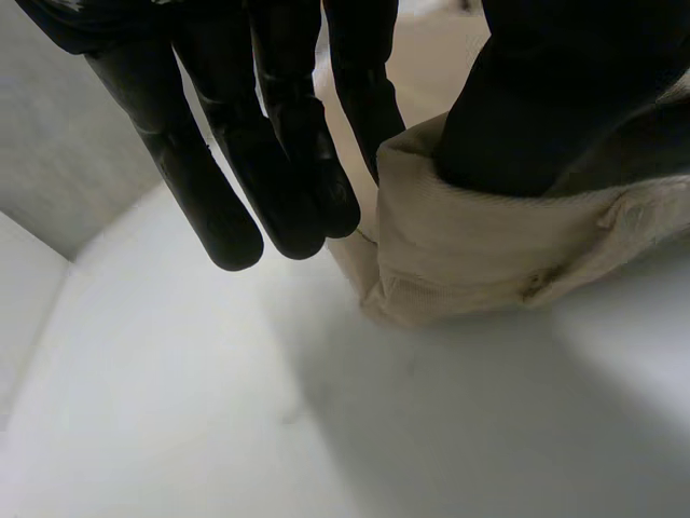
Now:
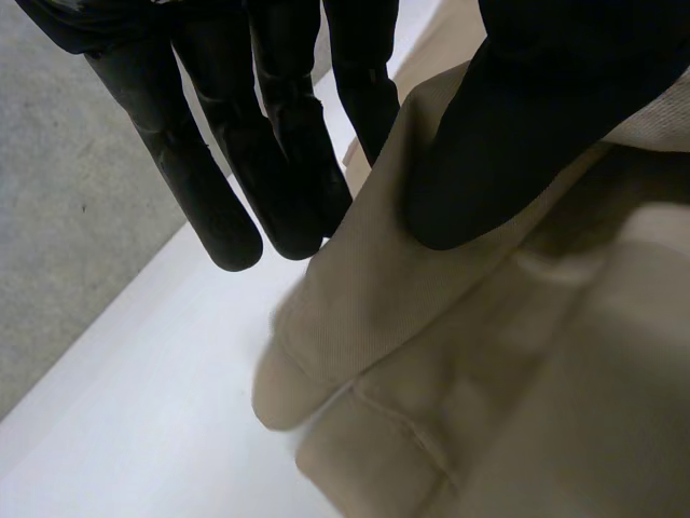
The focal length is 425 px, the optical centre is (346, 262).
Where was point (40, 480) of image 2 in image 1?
[161, 250]
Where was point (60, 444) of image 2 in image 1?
[176, 232]
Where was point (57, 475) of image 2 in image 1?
[173, 247]
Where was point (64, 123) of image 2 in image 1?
out of view
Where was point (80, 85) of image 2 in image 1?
out of view
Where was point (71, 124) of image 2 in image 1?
out of view
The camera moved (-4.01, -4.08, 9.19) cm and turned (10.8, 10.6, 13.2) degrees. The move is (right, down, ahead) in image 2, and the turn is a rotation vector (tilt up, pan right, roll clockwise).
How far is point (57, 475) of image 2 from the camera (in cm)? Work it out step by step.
Match in image 1: (173, 247)
Lens distortion: small
Without the rotation = (173, 247) rotated by (-10.8, -10.6, -13.2) degrees = (79, 385)
Disparity in y = 385 − 475 = -90 px
Pixels from centre = 385 − 262 = 123 px
Depth = (focal length × move down − pixels from centre × move ahead) ÷ disparity = (425 × (-4.08) − 123 × 9.19) ÷ (-90) = (-1734 − 1130.37) ÷ (-90) = -2864.37 ÷ (-90) = 31.8 cm
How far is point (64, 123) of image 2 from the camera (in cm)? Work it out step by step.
Match in image 1: out of view, so can't triangulate
Depth ≈ 48.5 cm
